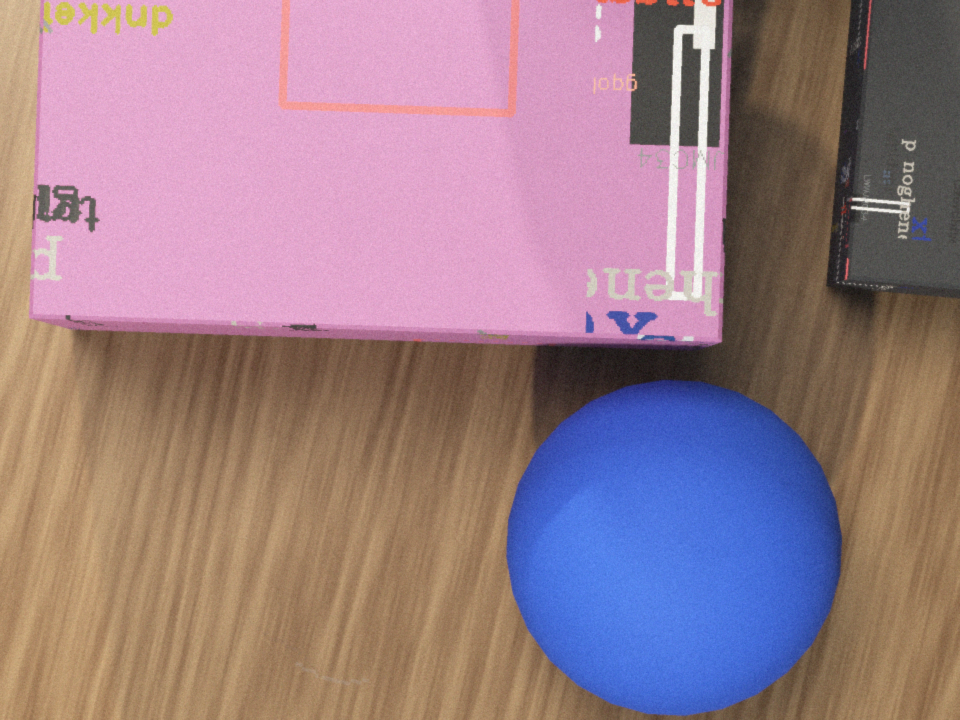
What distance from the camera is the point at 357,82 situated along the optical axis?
690 mm

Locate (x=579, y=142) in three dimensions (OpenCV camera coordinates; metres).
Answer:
(0.019, -0.041, 0.690)

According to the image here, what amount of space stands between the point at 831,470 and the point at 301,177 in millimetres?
143

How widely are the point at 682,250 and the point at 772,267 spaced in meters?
0.080

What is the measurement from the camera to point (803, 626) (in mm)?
715

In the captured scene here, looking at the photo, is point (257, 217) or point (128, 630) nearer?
point (257, 217)

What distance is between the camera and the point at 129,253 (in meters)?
0.689

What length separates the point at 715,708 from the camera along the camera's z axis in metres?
0.725

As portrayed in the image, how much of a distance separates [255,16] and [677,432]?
0.114 meters

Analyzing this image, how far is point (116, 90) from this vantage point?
2.263 ft

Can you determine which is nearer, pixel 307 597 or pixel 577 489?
pixel 577 489

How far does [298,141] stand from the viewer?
2.263 feet

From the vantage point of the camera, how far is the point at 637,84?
0.690 metres

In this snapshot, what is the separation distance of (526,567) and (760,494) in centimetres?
4.9

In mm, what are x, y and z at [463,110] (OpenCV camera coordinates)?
(-3, -47, 690)

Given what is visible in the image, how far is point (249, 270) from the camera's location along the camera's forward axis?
68.9 centimetres

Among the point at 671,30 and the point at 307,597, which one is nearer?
the point at 671,30

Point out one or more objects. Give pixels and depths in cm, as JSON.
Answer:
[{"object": "ball", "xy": [674, 547], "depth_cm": 69.8}]
